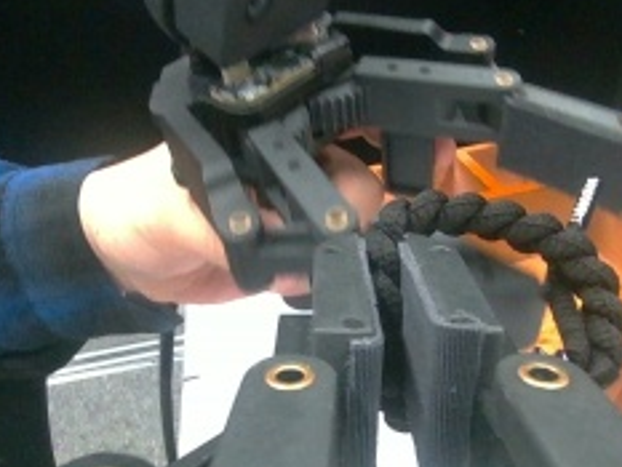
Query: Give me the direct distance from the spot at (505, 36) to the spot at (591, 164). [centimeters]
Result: 112.3 centimeters.
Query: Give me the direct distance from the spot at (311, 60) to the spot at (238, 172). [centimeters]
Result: 3.9 centimeters.
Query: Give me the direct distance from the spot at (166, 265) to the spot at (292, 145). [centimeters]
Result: 9.0 centimeters.
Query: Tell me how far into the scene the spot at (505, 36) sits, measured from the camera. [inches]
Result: 45.7 inches.
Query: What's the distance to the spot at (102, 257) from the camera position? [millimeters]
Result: 231 millimeters.
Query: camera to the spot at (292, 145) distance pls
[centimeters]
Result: 15.3 centimeters.
